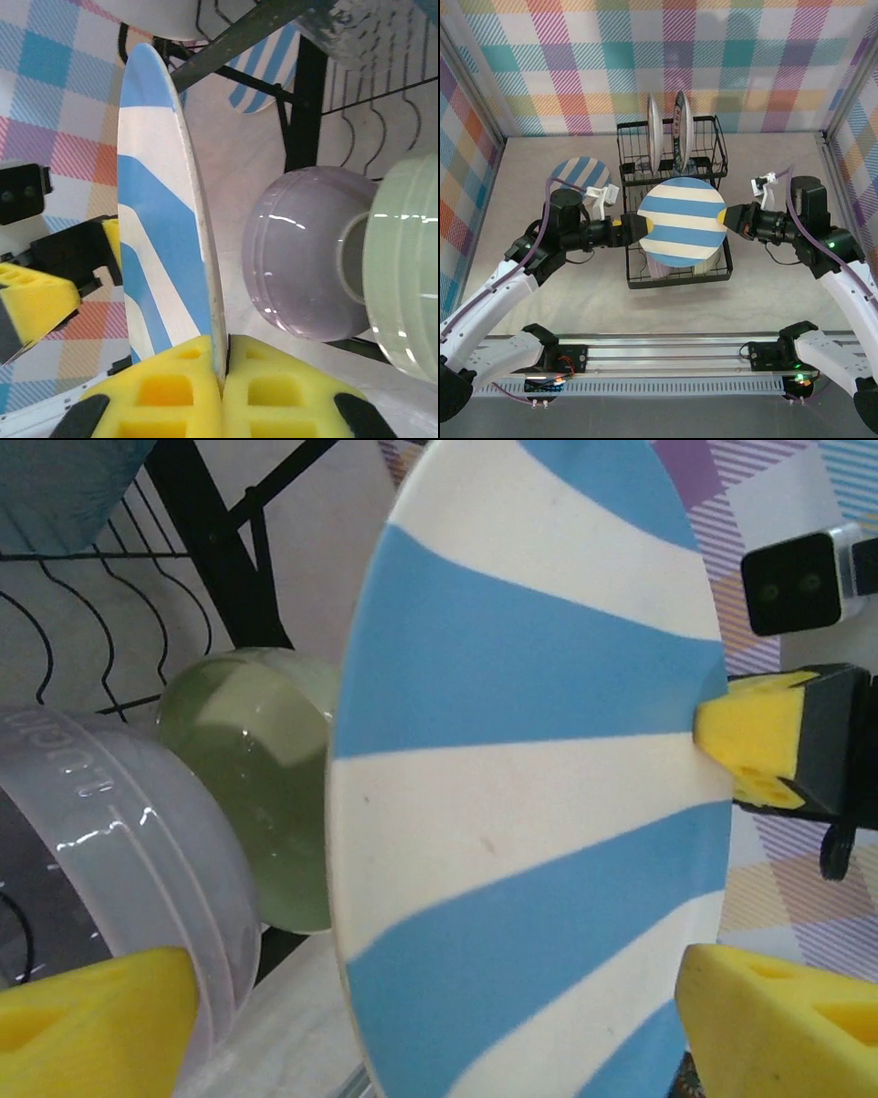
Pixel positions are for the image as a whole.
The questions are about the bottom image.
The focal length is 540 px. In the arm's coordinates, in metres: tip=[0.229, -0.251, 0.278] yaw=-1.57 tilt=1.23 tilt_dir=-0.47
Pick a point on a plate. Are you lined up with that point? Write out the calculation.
Plate: pixel (522, 783)
Going straight down, the gripper lands at: (436, 975)
Error right in the picture: about 0.012 m
Error up in the picture: about 0.038 m
Picture right, in the arm's axes = (cos(yaw), sin(yaw)) = (cos(-1.57), sin(-1.57)) = (0.001, -1.000)
Picture up, in the arm's axes = (-sin(yaw), cos(yaw)) = (1.000, 0.001)
Move = error right * picture right + error up * picture up = 0.012 * (0.001, -1.000) + 0.038 * (1.000, 0.001) = (0.038, -0.012) m
Target = tip + move = (0.229, -0.251) + (0.038, -0.012) = (0.267, -0.263) m
Distance to move = sqrt(0.038^2 + (-0.012)^2) = 0.040 m
Lined up (within 0.02 m)? 0.040 >= 0.02, so no
